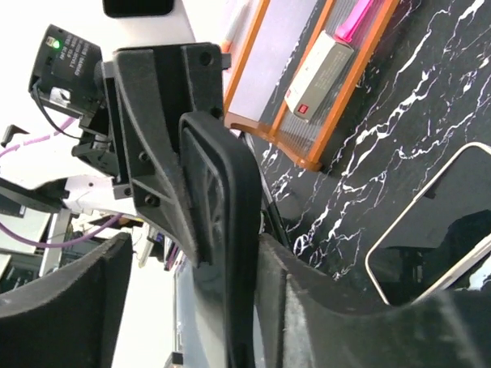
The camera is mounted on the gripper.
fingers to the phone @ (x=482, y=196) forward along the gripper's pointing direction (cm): 8.7
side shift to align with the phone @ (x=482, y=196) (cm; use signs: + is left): -21.8
